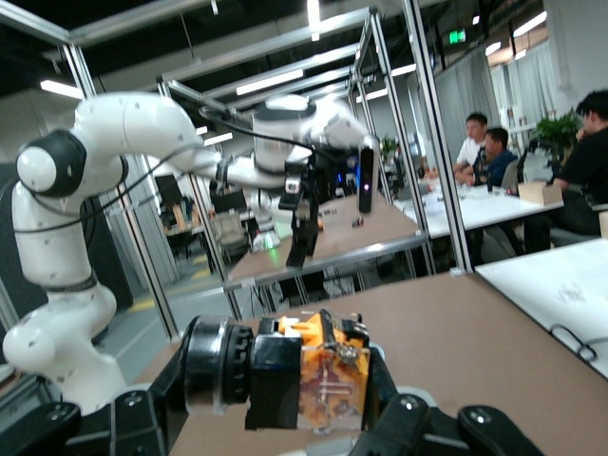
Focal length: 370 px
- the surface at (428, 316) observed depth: 1095 millimetres
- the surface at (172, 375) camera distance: 129 millimetres
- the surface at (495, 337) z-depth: 904 millimetres
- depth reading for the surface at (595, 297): 965 millimetres
